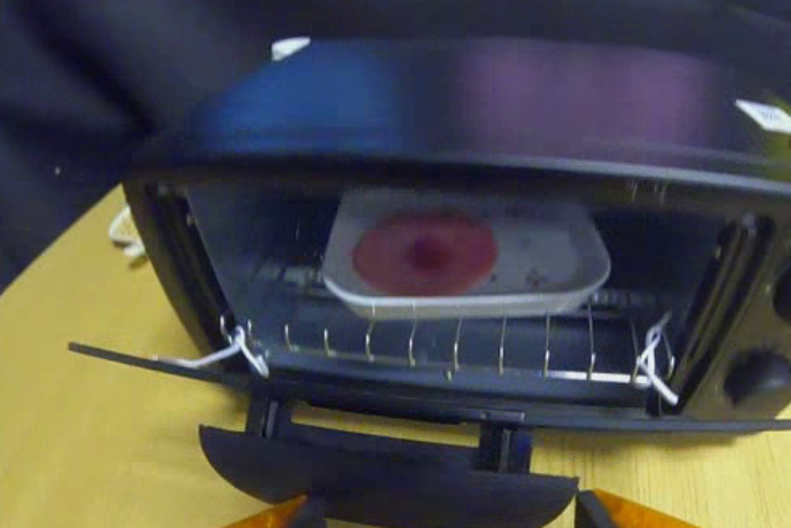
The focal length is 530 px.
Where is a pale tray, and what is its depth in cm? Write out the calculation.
Position in the image: (561, 253)
Opposite edges: (322, 255), (608, 255)
Size in the image = 608 - 322 = 286 px
True size: about 15.7 cm
Distance = focal length * true size / size in the image = 530 * 15.7 / 286 = 29.1 cm
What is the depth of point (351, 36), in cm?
65.7
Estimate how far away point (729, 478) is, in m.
0.253
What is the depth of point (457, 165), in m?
0.160
